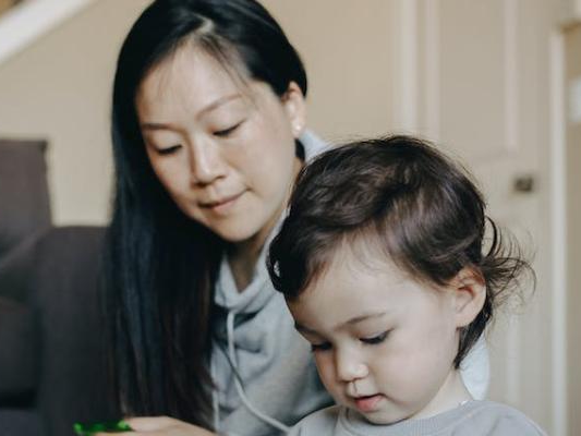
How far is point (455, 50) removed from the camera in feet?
10.2

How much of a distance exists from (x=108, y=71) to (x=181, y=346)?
185 cm

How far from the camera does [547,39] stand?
2.62 meters

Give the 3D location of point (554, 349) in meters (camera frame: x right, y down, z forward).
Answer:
(0.64, 0.32, 2.49)

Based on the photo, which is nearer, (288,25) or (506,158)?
(506,158)

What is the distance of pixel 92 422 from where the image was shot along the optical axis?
163 cm

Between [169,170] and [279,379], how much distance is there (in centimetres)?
30

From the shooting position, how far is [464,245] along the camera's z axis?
100 cm

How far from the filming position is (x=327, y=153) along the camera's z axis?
3.51 ft

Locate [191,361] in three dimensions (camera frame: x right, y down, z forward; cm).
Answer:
(-14, 20, 144)

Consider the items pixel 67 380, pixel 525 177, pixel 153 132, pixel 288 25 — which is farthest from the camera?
pixel 288 25

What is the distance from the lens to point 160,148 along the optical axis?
132 centimetres

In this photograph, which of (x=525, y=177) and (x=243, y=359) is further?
(x=525, y=177)

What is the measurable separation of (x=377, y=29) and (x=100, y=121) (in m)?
0.97

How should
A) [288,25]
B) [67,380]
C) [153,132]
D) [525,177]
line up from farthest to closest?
[288,25], [525,177], [67,380], [153,132]

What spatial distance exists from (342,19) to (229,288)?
210 centimetres

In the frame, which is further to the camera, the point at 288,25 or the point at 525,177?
the point at 288,25

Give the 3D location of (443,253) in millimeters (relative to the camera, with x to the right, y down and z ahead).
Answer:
(146, 34, 984)

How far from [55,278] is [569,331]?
1.32 meters

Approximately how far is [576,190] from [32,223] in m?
1.28

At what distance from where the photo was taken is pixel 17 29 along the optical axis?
10.2 feet

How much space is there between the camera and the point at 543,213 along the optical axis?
257 cm

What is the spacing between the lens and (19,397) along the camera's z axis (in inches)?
69.1
